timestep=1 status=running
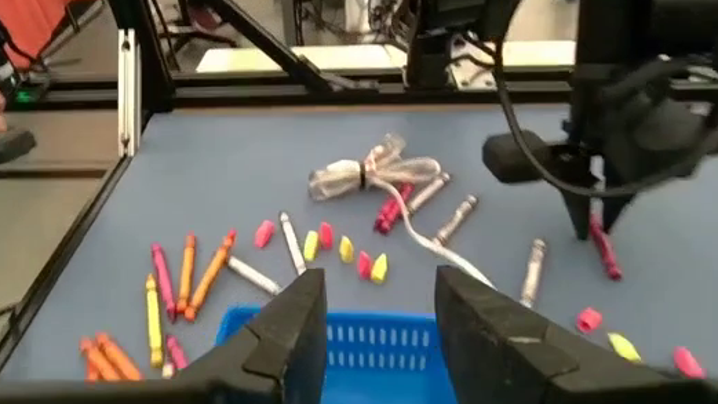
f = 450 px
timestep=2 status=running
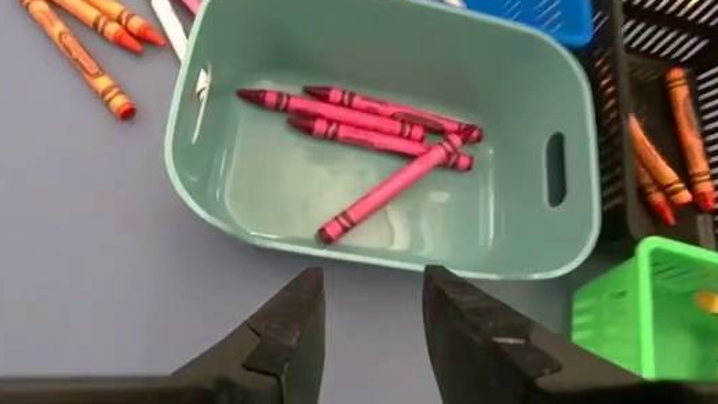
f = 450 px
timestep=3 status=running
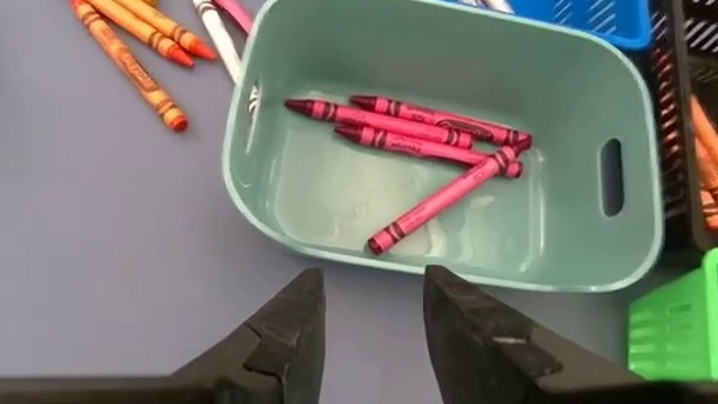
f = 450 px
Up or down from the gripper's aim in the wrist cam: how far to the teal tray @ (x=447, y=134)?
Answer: 1.7cm up
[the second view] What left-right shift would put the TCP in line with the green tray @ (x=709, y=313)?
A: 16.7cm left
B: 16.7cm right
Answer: B
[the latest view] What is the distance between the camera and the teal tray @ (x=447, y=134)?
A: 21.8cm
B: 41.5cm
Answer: A
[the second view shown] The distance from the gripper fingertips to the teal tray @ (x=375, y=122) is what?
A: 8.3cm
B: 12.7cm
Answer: B
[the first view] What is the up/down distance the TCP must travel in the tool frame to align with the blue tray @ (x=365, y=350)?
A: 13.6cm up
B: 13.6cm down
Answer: B
